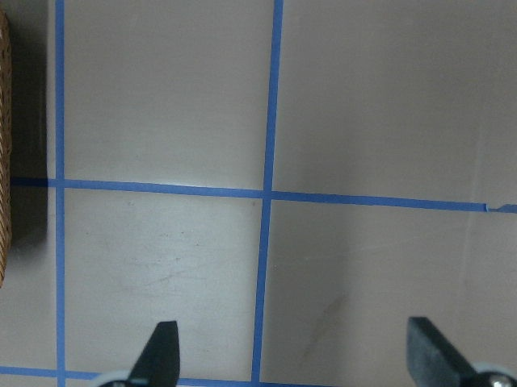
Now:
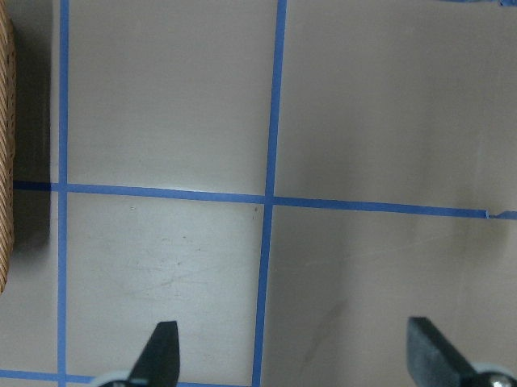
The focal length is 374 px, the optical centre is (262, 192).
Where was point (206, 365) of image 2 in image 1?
[205, 361]
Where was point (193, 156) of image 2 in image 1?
[191, 151]
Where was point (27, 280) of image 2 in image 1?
[26, 277]
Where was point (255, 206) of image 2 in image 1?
[253, 201]
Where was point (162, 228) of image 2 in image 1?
[160, 223]
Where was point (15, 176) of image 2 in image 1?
[12, 172]
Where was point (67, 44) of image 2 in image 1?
[63, 39]
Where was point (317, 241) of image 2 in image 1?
[315, 236]
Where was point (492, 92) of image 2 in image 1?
[492, 84]
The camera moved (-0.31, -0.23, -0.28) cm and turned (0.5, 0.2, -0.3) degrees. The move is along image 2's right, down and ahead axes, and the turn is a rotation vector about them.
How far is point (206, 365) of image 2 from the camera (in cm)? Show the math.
Same point in image 1: (205, 361)
Lens distortion: small
Corrected for the turn = (205, 361) rotated by (-0.5, -0.2, 0.3) degrees = (203, 365)
Parallax in x = 203 - 206 = -3 px, too small to triangulate
Depth: about 45.8 cm
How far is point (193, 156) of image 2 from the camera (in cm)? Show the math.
Same point in image 1: (191, 151)
Lens distortion: small
Corrected for the turn = (191, 151) rotated by (-0.5, -0.2, 0.3) degrees = (190, 154)
Parallax in x = 190 - 193 = -3 px, too small to triangulate
Depth: about 42.8 cm
